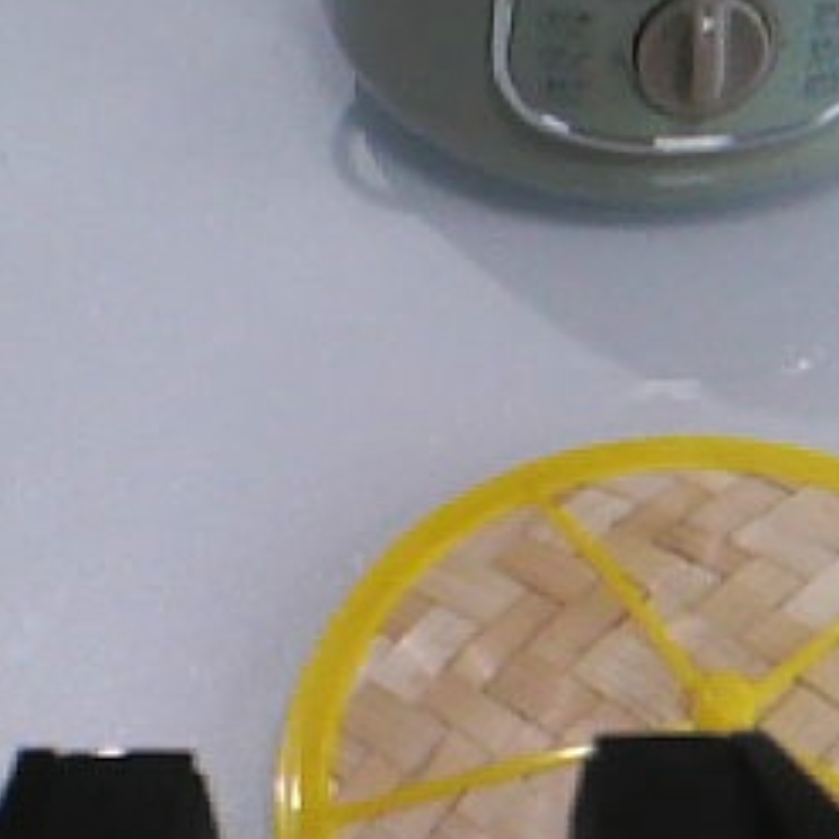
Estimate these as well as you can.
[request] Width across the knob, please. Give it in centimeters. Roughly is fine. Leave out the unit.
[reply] 4
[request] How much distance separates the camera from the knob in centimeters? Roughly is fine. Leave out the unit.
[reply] 50
